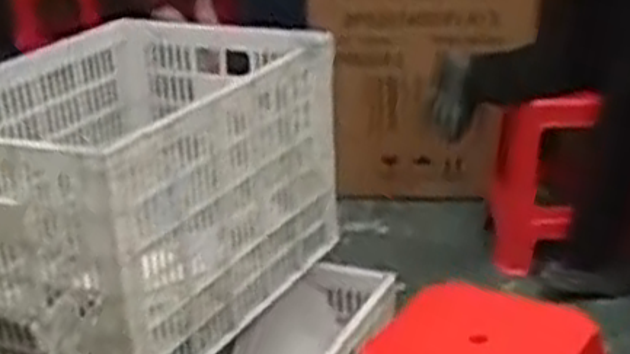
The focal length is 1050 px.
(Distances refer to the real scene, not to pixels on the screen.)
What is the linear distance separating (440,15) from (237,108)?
120.4 centimetres

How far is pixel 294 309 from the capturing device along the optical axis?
6.043ft

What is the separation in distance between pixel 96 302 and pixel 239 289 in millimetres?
279

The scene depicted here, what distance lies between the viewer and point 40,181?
4.652 ft

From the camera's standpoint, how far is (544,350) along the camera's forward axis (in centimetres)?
147.9

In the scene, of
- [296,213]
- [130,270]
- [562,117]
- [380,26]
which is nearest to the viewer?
[130,270]

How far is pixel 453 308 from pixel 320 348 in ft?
1.082

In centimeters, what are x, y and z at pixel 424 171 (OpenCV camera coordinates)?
(29.3, -1.6, 281.7)

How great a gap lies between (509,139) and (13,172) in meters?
1.389

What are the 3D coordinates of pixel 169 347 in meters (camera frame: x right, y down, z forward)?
(-0.210, 0.246, 1.512)

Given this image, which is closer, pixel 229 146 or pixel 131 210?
pixel 131 210

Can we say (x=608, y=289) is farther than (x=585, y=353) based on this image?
Yes

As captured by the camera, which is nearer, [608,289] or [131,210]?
[131,210]

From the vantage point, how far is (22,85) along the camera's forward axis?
71.09 inches

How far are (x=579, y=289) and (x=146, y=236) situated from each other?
139.6 centimetres

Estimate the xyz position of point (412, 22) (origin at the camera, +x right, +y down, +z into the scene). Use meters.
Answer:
(0.252, -0.398, 2.722)

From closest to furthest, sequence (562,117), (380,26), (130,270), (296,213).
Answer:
(130,270)
(296,213)
(562,117)
(380,26)

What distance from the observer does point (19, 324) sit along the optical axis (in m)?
1.513

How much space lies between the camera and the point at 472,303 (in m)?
1.623

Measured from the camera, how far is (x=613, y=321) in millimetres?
2351

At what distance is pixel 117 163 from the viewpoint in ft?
4.488

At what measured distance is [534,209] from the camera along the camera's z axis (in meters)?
2.546

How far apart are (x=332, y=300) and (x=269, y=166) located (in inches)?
11.61
